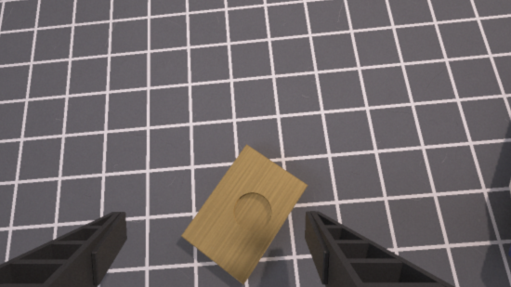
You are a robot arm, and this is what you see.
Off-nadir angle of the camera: 15 degrees
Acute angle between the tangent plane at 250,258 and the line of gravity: 90 degrees
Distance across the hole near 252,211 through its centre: 21 millimeters
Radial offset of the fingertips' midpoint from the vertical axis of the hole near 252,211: 19 millimeters
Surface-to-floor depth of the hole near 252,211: 6 millimeters
